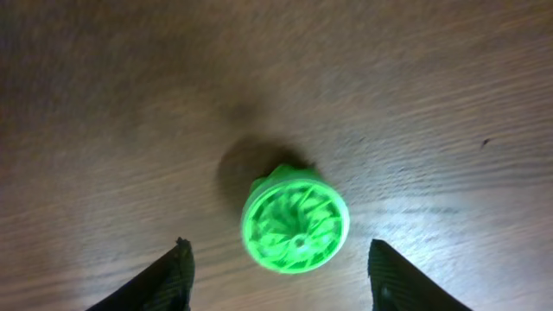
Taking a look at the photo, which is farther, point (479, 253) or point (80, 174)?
point (479, 253)

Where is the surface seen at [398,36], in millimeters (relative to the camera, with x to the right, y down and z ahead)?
(61, -58, 136)

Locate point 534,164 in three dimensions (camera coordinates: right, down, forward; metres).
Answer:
(0.149, 0.006, 0.159)

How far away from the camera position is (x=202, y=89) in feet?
0.45

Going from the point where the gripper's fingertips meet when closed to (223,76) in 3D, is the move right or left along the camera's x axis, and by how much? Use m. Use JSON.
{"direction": "left", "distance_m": 0.024}

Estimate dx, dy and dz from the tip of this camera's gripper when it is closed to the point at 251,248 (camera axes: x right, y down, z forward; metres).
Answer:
(-0.010, 0.010, 0.038)

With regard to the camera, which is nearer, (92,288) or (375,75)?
(375,75)

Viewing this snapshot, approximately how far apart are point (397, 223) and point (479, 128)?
0.224 ft

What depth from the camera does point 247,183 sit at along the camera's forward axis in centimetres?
15.1

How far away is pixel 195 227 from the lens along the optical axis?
0.511 feet

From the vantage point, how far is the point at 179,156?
145 millimetres

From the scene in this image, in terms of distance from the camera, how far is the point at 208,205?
15.3 cm

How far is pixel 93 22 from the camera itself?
12.6cm

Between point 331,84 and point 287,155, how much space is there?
4.2cm

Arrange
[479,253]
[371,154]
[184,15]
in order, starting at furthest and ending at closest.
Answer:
1. [479,253]
2. [371,154]
3. [184,15]

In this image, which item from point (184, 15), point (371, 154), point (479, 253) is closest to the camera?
point (184, 15)

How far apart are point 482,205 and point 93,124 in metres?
0.22

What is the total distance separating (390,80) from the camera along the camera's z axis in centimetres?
14.2

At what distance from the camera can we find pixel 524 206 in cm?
16.5

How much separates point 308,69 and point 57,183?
0.464 feet

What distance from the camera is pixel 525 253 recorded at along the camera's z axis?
17.4 centimetres

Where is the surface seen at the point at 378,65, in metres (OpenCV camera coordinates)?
(0.052, -0.044, 0.139)

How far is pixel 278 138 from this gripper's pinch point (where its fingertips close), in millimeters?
67

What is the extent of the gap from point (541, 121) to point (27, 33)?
0.26 metres

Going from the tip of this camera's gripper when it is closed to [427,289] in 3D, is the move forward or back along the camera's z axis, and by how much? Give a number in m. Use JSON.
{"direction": "back", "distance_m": 0.032}

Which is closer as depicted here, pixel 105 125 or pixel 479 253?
pixel 105 125

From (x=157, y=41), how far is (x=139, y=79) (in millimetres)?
20
